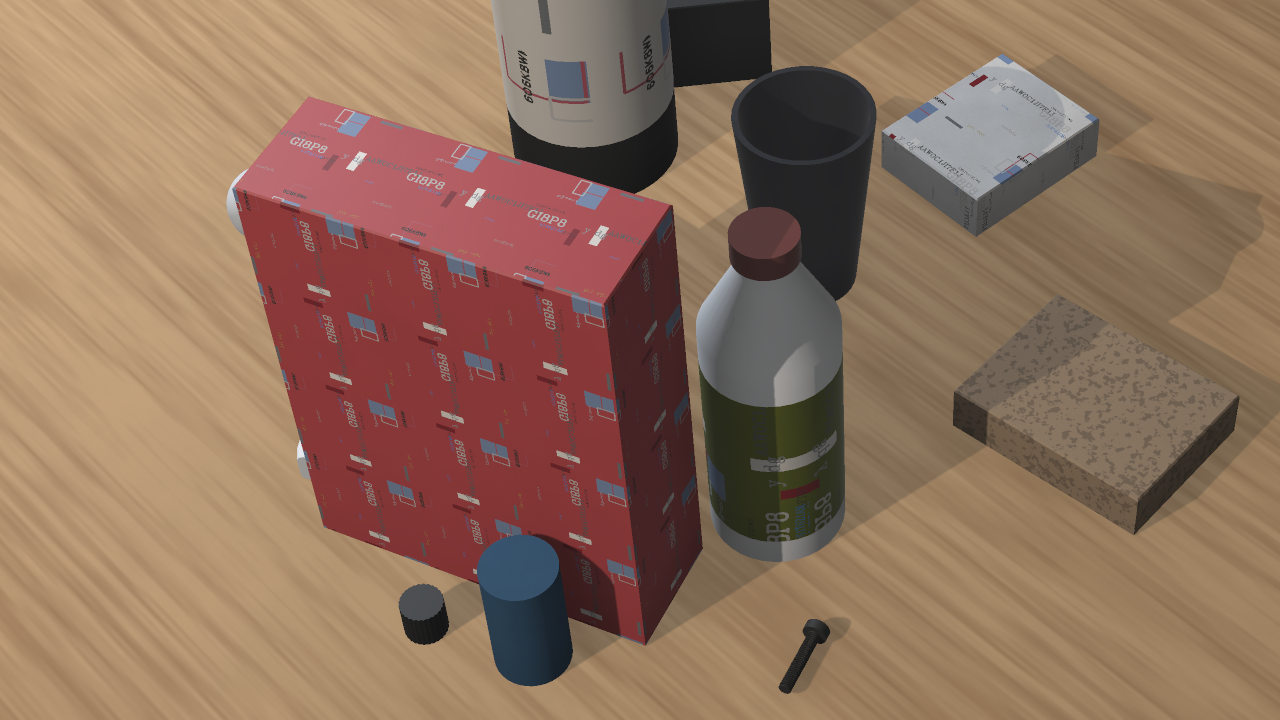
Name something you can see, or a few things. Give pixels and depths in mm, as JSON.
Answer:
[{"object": "bottle", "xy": [772, 395], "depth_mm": 1046}, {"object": "cylinder", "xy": [525, 609], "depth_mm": 1054}]

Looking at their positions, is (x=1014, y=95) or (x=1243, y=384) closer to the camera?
(x=1243, y=384)

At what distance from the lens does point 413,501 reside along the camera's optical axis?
3.638ft

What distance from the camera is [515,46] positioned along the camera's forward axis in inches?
48.53

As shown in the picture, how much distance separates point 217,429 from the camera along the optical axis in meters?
1.210

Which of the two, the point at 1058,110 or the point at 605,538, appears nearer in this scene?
the point at 605,538

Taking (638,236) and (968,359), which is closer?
(638,236)

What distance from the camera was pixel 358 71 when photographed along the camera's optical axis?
4.522 feet

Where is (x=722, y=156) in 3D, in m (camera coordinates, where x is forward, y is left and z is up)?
(1.312, -0.044, 0.107)

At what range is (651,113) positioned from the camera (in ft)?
4.161

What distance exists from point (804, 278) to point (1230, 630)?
250mm

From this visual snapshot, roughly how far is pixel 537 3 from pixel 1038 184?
27.5 cm

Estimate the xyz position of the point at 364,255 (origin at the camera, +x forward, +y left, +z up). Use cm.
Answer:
(98.9, 11.0, 4.2)

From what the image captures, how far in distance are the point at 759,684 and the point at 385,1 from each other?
517 mm

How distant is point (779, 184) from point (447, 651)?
26.6cm

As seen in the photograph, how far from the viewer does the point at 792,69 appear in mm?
1192

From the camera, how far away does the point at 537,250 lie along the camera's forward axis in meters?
0.962

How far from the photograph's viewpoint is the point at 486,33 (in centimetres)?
139.2
